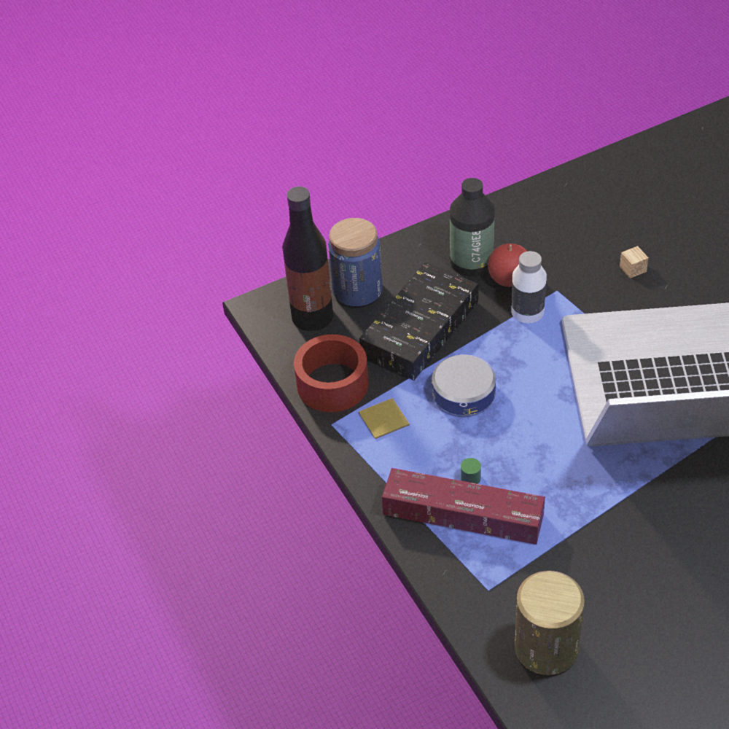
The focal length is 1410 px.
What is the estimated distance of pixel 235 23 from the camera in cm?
358.1

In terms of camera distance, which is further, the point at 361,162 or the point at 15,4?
the point at 15,4

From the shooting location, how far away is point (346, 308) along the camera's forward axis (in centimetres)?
202.5

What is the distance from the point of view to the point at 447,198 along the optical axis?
3100 millimetres

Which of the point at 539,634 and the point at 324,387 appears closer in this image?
the point at 539,634

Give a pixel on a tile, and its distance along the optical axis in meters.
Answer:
[383,418], 1.879 meters

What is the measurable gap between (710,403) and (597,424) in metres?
0.143

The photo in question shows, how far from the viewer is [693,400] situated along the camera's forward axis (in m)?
1.634

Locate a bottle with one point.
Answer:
[528,289]

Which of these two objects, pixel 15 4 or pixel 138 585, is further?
pixel 15 4

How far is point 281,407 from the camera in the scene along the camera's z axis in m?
2.727

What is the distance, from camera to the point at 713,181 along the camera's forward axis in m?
2.161

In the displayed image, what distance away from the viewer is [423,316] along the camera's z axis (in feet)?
6.399

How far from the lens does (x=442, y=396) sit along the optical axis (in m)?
1.863

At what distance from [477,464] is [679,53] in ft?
6.338

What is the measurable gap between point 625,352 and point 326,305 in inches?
16.40

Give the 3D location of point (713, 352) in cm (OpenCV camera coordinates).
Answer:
(47.2, -1.6, 191.4)

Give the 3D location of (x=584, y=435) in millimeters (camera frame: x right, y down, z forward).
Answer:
(286, 93, 1841)

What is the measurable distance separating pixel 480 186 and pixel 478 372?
26.9 cm
